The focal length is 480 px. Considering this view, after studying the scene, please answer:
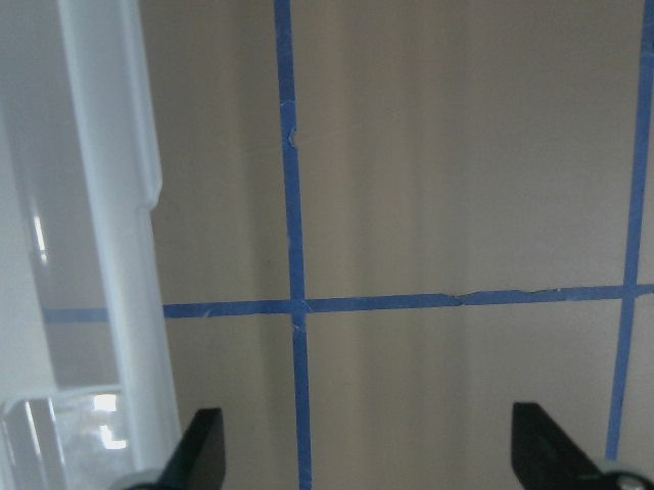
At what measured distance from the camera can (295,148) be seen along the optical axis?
0.307m

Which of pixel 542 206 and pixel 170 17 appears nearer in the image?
pixel 170 17

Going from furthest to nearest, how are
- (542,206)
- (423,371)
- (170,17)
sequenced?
(423,371), (542,206), (170,17)

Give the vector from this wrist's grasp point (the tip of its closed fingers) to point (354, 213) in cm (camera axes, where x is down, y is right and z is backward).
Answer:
(-7.9, 0.5, -15.9)

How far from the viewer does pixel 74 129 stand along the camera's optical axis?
0.297 metres

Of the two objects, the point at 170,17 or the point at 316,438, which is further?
the point at 316,438

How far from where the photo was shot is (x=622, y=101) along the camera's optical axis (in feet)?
1.023

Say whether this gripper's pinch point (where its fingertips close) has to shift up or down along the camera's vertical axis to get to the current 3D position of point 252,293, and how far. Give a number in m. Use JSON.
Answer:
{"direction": "up", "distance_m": 0.024}

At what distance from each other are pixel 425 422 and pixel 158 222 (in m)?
0.241

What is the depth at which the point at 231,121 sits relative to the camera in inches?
11.86

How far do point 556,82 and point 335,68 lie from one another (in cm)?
14.3

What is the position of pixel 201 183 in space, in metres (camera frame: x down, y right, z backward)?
(-0.040, -0.083, -0.309)

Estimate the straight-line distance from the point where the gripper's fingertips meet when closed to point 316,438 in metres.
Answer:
0.215

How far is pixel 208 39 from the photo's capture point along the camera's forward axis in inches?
11.41

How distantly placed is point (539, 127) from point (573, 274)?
0.107 m

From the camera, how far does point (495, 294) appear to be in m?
0.337

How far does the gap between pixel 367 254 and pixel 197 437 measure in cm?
21.4

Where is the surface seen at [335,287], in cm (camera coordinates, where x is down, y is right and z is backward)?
(2.9, 0.5, -32.9)

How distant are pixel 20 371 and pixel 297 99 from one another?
0.267m

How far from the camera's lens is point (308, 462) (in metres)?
0.359

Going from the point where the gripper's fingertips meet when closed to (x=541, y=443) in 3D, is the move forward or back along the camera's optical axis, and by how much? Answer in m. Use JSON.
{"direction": "back", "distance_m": 0.037}

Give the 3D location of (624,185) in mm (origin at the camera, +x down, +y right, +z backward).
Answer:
(-41, 203, -325)

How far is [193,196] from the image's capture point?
1.018ft

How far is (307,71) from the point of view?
0.975 ft

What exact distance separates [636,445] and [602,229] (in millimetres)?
183

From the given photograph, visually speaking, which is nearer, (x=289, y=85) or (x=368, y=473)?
(x=289, y=85)

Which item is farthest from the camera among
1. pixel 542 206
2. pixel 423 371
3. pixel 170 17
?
pixel 423 371
